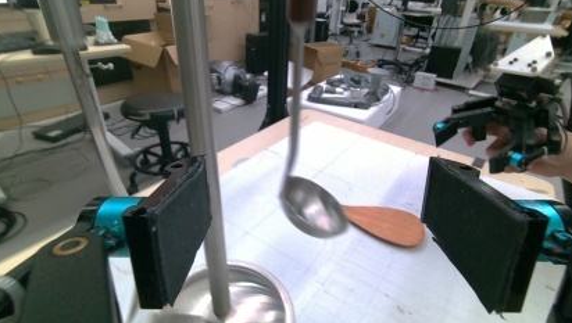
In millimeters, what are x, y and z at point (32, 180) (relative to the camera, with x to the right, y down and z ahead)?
(-1290, 99, 1530)

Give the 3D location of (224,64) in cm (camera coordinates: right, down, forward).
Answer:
(-52.8, -83.4, 257.7)

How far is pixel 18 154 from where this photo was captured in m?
1.729

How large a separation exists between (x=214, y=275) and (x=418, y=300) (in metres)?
0.235

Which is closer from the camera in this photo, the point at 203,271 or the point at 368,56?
the point at 203,271

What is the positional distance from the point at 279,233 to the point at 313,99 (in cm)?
179.1

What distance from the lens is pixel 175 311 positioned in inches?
12.17

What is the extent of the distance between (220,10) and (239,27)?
34.0 cm

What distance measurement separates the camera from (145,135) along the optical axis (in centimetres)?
196.3

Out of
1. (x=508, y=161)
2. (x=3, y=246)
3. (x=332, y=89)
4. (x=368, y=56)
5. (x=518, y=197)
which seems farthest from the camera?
(x=368, y=56)

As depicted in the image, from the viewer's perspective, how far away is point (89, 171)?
162.4 cm

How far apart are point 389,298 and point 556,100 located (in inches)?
12.00

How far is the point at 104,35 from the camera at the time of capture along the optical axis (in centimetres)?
143.6

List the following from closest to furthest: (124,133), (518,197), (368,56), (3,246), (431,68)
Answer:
(518,197)
(3,246)
(124,133)
(431,68)
(368,56)

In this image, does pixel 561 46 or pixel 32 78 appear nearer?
pixel 32 78

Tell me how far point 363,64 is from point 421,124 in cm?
145.9

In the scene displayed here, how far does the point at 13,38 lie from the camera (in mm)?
1362

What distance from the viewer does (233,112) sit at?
2388 millimetres

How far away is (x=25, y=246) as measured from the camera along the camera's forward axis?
1182 millimetres

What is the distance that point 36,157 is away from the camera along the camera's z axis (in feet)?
5.612

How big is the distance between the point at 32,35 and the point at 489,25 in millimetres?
3473

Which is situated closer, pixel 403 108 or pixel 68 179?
pixel 68 179

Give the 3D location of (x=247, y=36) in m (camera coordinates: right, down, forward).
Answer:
(-0.398, -1.308, 3.138)
